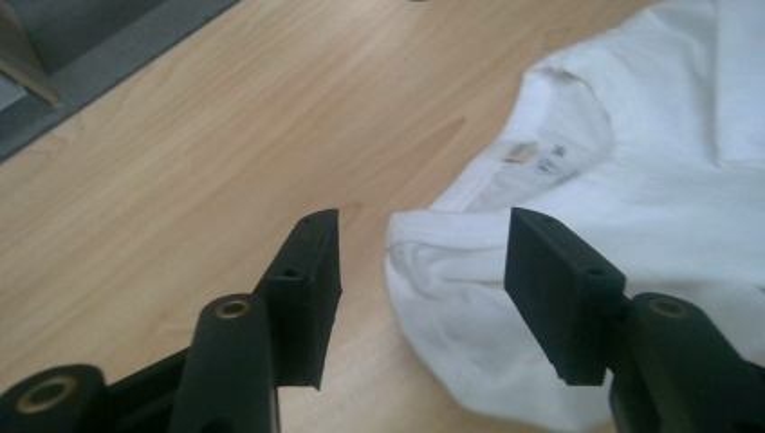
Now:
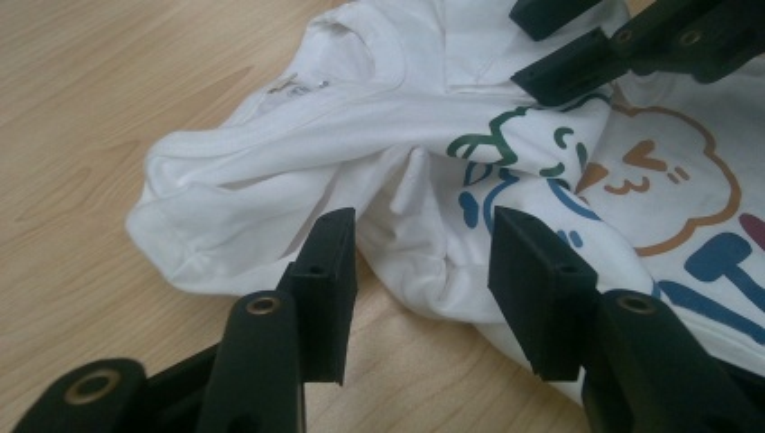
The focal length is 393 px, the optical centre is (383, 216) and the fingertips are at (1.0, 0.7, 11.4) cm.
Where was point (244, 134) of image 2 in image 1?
[503, 225]
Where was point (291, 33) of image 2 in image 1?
[502, 76]
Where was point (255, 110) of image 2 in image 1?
[489, 181]
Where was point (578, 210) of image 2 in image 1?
out of view
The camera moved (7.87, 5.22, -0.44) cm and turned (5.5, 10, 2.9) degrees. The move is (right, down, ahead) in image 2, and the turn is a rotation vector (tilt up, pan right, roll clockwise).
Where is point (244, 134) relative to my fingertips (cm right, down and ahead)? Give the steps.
In image 1: (503, 225)
Lens distortion: small
Without the rotation = (503, 225) rotated by (-5.5, -10, -2.9) degrees = (433, 258)
Parallax in x = 433 - 244 = 189 px
Pixels from centre = 433 - 383 = 50 px
Depth = (focal length × move right - pixels from centre × move ahead) / parallax = (393 × 7.87 - 50 × (-0.44)) / 189 = (3092.91 - (-22)) / 189 = 3114.91 / 189 = 16.5 cm
Right of the camera = (x - centre x) × depth / focal length = (244 - 383) × 16.5 / 393 = -5.8 cm
Down from the camera = (y - centre y) × depth / focal length = (134 - 216) × 16.5 / 393 = -3.4 cm
From the fingertips = (right, down, depth) - fingertips = (-5.8, -3.4, 16.5) - (1.0, 0.7, 11.4) = (-6.8, -4.1, 5.1) cm
Between the fingers? no
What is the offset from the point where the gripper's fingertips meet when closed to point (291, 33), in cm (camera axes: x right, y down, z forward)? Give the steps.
In image 1: (502, 76)
Lens distortion: small
Without the rotation = (502, 76) rotated by (-5.5, -10, -2.9) degrees = (422, 118)
Parallax in x = 422 - 291 = 131 px
Pixels from centre = 422 - 383 = 39 px
Depth = (focal length × move right - pixels from centre × move ahead) / parallax = (393 × 7.87 - 39 × (-0.44)) / 131 = (3092.91 - (-17.16)) / 131 = 3110.07 / 131 = 23.7 cm
Right of the camera = (x - centre x) × depth / focal length = (291 - 383) × 23.7 / 393 = -5.5 cm
Down from the camera = (y - centre y) × depth / focal length = (33 - 216) × 23.7 / 393 = -11.0 cm
From the fingertips = (right, down, depth) - fingertips = (-5.5, -11.0, 23.7) - (1.0, 0.7, 11.4) = (-6.5, -11.7, 12.3) cm
Between the fingers? no
